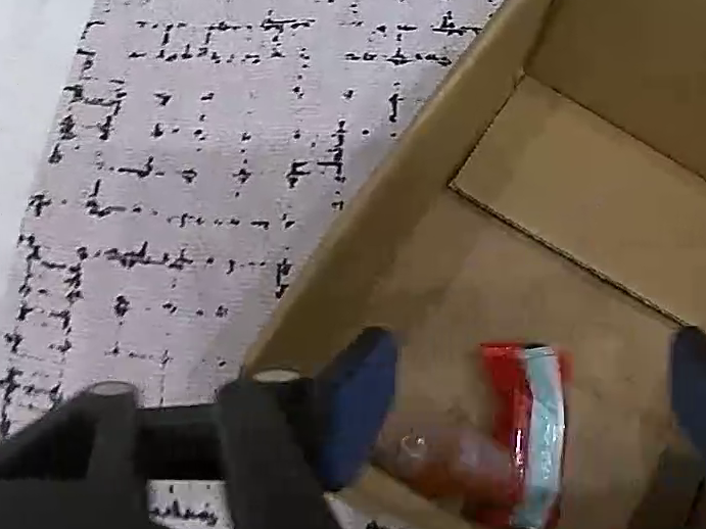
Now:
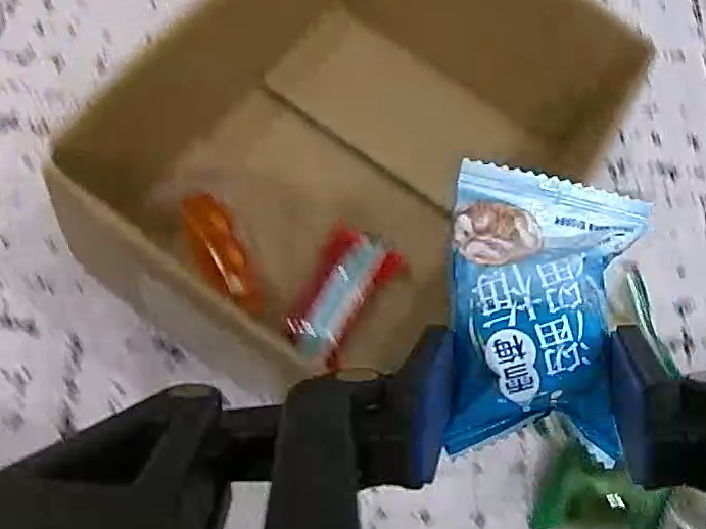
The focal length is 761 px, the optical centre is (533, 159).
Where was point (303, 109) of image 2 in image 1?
[509, 219]
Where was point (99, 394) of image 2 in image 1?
out of view
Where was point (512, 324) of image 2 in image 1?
out of view
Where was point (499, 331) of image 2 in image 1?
out of view
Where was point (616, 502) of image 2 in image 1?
out of view
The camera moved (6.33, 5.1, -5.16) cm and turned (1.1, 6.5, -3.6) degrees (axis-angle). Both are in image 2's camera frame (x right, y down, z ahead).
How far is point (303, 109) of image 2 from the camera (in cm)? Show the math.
Match in image 1: (509, 219)
Lens distortion: too large to triangulate
Estimated depth ≈ 34.7 cm
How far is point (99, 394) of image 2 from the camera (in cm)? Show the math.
Match in image 1: out of view, so can't triangulate
Estimated depth ≈ 25.9 cm
